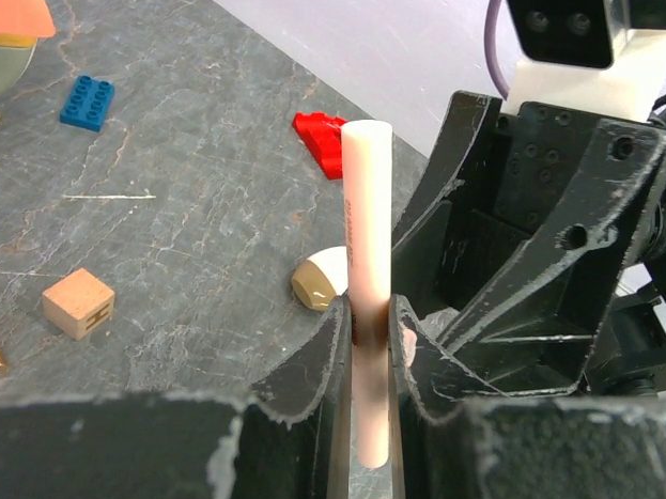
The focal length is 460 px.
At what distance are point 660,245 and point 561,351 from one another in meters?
0.099

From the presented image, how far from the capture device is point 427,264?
18.9 cm

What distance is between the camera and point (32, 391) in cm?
30.2

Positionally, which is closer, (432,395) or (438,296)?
(432,395)

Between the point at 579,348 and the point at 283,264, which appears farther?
the point at 283,264

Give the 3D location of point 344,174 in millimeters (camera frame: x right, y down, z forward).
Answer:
(3, -19, 119)

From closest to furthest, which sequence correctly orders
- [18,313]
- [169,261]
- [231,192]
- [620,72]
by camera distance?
[620,72] → [18,313] → [169,261] → [231,192]

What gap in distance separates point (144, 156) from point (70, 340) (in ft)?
0.640

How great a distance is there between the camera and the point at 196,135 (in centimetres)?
49.9

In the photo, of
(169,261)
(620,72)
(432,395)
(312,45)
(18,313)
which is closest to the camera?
(432,395)

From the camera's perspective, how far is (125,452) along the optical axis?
0.108 ft

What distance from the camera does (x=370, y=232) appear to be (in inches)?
4.84

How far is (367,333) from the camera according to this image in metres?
0.139

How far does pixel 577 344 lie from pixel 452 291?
5.8 centimetres

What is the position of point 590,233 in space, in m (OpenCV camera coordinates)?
(0.082, -0.005, 0.140)

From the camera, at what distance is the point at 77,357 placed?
12.75 inches

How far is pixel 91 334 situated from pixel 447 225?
26.9cm

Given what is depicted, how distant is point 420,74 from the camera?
634mm

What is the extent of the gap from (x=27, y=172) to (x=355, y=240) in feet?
1.220

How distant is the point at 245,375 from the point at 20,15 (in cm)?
25.7

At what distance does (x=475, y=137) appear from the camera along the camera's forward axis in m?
0.180

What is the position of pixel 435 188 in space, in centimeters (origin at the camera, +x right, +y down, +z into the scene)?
(4.2, -2.5, 18.4)

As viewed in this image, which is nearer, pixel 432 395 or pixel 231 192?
pixel 432 395
